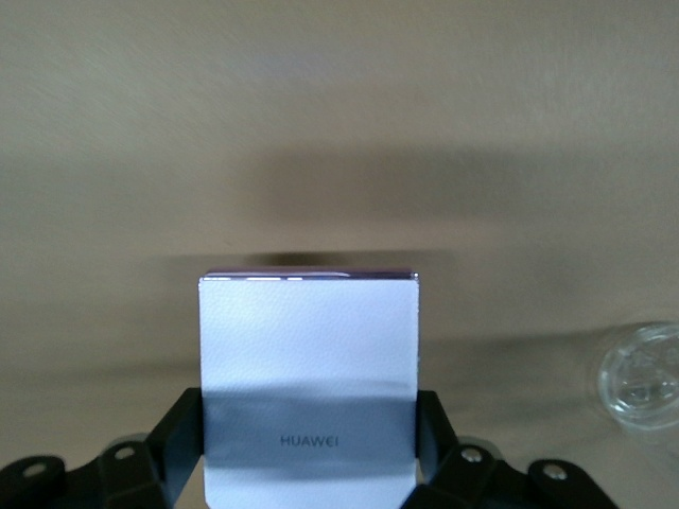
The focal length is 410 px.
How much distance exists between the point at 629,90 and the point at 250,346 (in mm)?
187

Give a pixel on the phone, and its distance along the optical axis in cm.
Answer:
(309, 351), 13.3 cm

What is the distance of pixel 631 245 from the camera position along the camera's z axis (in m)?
0.194

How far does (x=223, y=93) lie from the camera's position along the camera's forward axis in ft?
0.532

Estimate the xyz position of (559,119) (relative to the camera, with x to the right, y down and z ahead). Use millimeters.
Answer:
(94, -59, 175)

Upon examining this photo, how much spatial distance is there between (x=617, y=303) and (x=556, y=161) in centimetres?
8.1

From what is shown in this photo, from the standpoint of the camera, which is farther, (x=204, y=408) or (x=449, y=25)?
(x=449, y=25)

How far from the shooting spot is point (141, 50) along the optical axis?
15.6 cm

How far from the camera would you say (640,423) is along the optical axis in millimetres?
224

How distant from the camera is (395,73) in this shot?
165mm

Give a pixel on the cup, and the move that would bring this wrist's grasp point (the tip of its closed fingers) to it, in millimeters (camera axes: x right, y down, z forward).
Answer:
(642,375), offset (170, 4, 52)

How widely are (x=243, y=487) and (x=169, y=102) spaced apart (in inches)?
5.70

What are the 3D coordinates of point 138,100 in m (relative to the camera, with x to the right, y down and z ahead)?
(-0.080, -0.061, 0.160)

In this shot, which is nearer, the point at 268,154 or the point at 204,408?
the point at 204,408

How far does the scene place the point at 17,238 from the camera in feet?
0.561

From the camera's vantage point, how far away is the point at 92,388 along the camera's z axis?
19.2cm

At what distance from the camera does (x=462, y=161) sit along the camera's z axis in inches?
6.97

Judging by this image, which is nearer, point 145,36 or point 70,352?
point 145,36

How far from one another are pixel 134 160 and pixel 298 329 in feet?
0.329
